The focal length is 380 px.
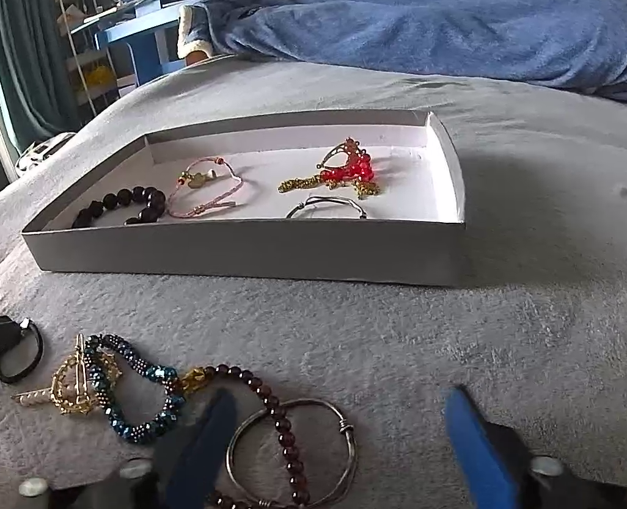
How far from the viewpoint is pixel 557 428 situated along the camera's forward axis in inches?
4.24

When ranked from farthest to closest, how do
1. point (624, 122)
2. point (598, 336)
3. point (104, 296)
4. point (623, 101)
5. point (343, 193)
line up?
1. point (623, 101)
2. point (624, 122)
3. point (343, 193)
4. point (104, 296)
5. point (598, 336)

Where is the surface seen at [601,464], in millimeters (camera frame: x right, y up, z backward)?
(105, -73, -90)

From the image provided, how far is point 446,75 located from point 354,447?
832mm

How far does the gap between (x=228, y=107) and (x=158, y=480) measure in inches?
22.77

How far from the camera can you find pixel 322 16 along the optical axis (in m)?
0.90

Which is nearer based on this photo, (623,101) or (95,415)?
(95,415)

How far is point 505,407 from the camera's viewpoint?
4.76 inches

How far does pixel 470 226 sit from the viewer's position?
0.22m

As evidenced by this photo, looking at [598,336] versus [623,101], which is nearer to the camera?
[598,336]

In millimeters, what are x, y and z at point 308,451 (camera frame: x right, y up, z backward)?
(-2, -68, -117)

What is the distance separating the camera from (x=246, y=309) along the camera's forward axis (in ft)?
0.59

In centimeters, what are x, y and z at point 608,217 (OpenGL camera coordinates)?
(22.5, 3.7, -22.4)

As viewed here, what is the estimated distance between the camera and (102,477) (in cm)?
11.0

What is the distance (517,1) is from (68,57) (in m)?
2.16

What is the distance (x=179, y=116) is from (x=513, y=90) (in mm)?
602

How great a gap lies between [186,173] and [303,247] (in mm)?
181

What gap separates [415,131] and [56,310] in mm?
312

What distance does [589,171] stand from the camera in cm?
29.5

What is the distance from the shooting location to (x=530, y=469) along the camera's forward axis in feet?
0.20

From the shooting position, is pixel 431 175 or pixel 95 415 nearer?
pixel 95 415

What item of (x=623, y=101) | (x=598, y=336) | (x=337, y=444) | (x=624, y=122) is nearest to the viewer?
(x=337, y=444)

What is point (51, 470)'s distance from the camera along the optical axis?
0.11 meters
